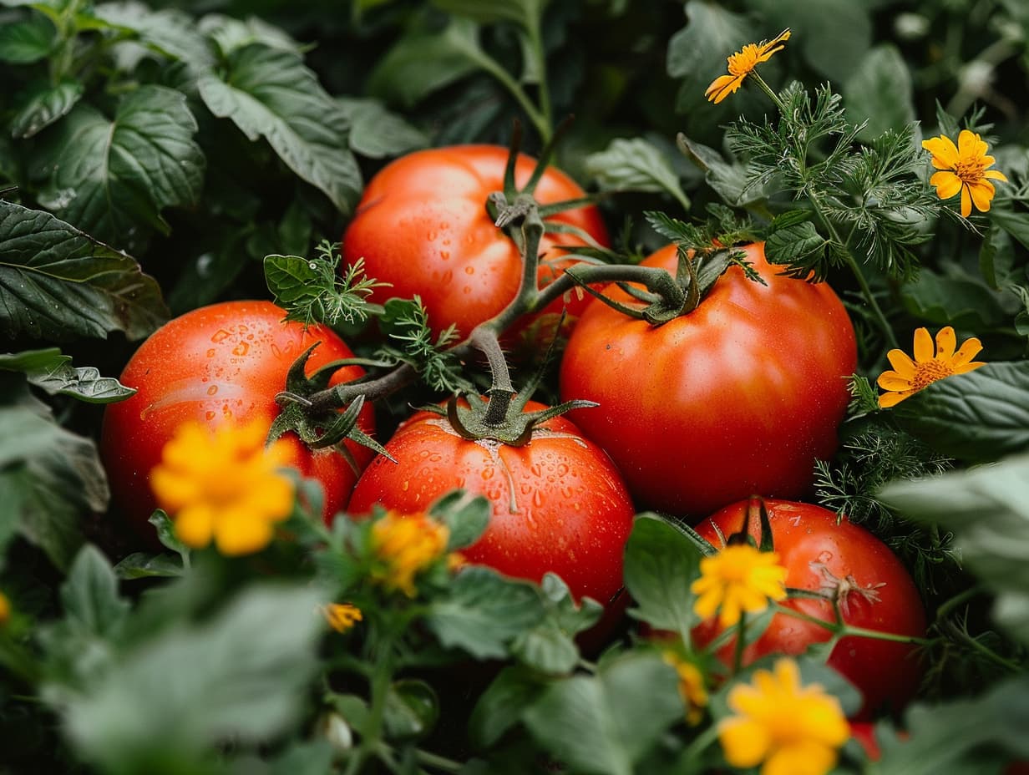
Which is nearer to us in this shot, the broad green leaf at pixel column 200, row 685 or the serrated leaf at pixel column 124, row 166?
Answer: The broad green leaf
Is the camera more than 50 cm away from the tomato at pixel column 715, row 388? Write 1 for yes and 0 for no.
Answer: 0
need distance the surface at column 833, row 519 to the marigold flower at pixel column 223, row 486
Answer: 18.1 cm
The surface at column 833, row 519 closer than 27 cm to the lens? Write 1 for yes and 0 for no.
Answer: 0
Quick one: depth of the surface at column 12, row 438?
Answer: 31.1 cm
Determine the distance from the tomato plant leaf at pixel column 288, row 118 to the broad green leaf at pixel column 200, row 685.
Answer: 24.4 cm
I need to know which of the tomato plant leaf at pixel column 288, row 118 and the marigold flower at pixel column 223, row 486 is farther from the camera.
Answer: The tomato plant leaf
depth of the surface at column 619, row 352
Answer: 40.0 cm
